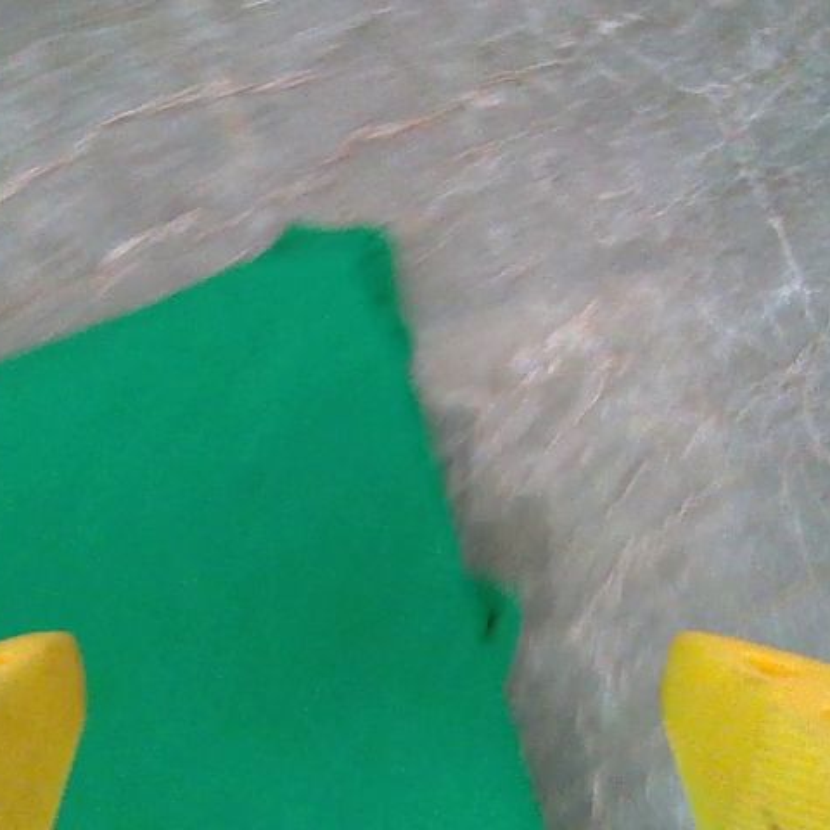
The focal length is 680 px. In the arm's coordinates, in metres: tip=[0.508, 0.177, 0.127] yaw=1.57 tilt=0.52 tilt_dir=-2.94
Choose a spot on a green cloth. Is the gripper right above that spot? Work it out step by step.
Green cloth: pixel (196, 485)
Going straight down, the gripper lands at: (410, 556)
Offset right in the picture ≈ -0.058 m
Offset up in the picture ≈ 0.020 m
Picture right, in the arm's axes = (cos(yaw), sin(yaw)) = (cos(1.57), sin(1.57)) = (0.001, 1.000)
Picture up, in the arm's axes = (-sin(yaw), cos(yaw)) = (-1.000, 0.001)
Move = offset right × picture right + offset up × picture up = -0.058 × (0.001, 1.000) + 0.020 × (-1.000, 0.001) = (-0.020, -0.058) m
Target = tip + move = (0.508, 0.177) + (-0.020, -0.058) = (0.488, 0.119) m
Length of the move = √((-0.020)² + (-0.058)²) = 0.061 m
Lined up (within 0.02 m)? 0.061 ≥ 0.02, so no
